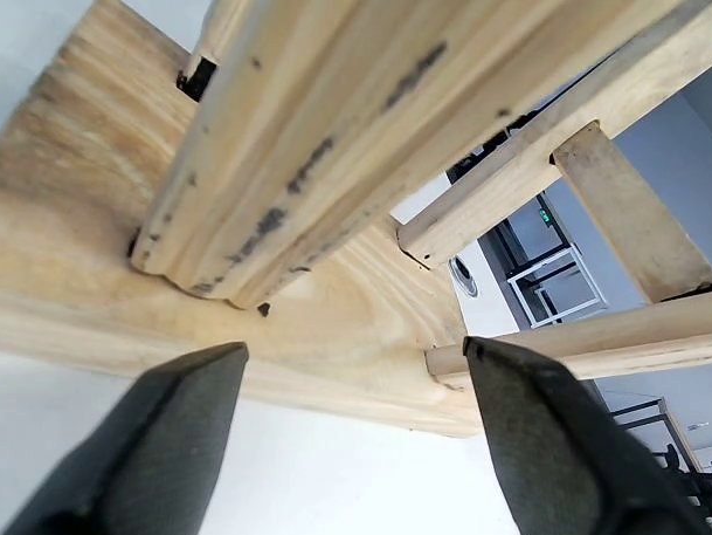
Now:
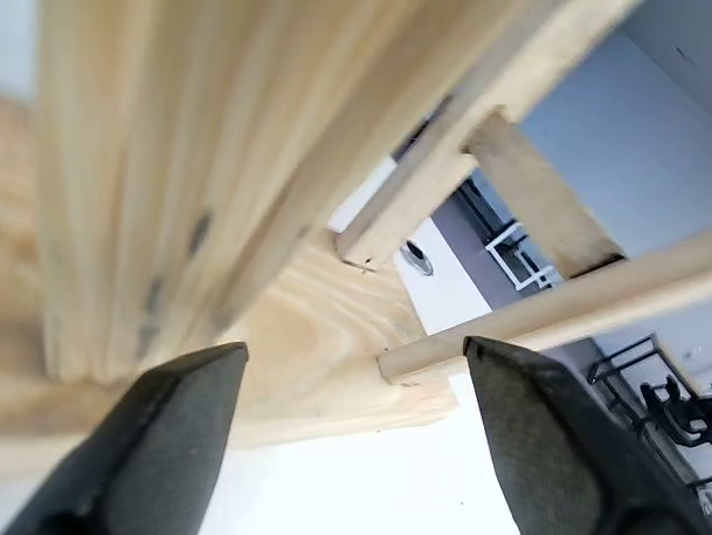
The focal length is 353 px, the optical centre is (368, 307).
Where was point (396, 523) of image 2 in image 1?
out of view
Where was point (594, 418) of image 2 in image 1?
on the gripper
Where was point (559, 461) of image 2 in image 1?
on the gripper
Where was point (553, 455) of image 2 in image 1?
on the gripper
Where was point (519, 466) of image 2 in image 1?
on the gripper
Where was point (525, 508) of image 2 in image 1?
on the gripper
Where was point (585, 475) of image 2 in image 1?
on the gripper
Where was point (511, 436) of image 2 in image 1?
on the gripper
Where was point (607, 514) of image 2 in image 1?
on the gripper
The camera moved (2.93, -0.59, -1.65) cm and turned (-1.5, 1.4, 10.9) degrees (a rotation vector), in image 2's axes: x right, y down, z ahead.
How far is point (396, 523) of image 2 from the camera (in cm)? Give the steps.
In image 1: out of view, so can't triangulate
Depth by eye ≈ 18.8 cm
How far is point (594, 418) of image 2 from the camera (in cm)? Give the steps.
In image 1: it moves with the camera, so can't triangulate
Depth by eye ≈ 6.0 cm
